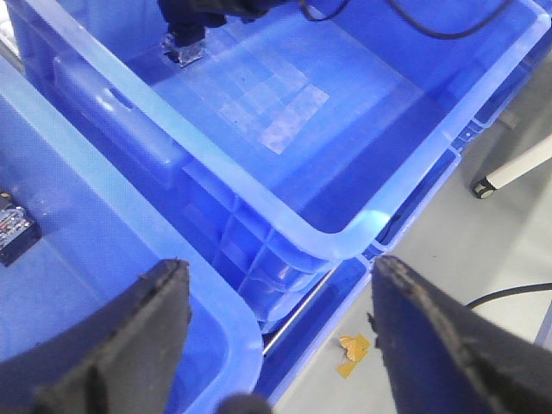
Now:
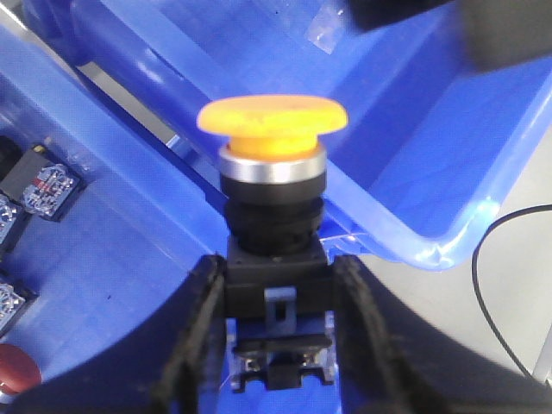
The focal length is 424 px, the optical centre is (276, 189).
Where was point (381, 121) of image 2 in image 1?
[324, 208]
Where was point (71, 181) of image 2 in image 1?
[26, 223]
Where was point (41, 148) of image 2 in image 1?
[7, 195]
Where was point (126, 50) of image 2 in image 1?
[88, 87]
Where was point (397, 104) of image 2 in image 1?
[338, 196]
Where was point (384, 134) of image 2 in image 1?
[326, 218]
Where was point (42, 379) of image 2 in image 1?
out of view
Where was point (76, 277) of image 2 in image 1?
[9, 320]
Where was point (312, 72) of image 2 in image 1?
[263, 166]
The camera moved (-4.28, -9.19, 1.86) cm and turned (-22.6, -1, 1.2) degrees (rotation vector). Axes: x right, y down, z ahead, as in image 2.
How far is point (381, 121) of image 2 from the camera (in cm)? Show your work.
Same point in image 1: (324, 208)
Lens distortion: small
With the camera's turn undone = (324, 208) rotated by (22.6, 1, -1.2) degrees = (333, 33)
Disparity in y = 33 - 121 = -88 px
Pixels from centre = 33 - 189 = -156 px
Depth = (focal length * move down - pixels from centre * move ahead) / disparity = (424 * (-9.19) - (-156) * 1.86) / (-88) = (-3896.56 - (-290.16)) / (-88) = -3606.4 / (-88) = 41.0 cm
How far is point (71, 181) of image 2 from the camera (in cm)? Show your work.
Same point in image 1: (26, 223)
Lens distortion: small
With the camera's turn undone = (26, 223) rotated by (22.6, 1, -1.2) degrees = (24, 57)
Disparity in y = 57 - 181 = -124 px
Pixels from centre = 57 - 189 = -132 px
Depth = (focal length * move down - pixels from centre * move ahead) / disparity = (424 * (-9.19) - (-132) * 1.86) / (-124) = (-3896.56 - (-245.52)) / (-124) = -3651.04 / (-124) = 29.4 cm
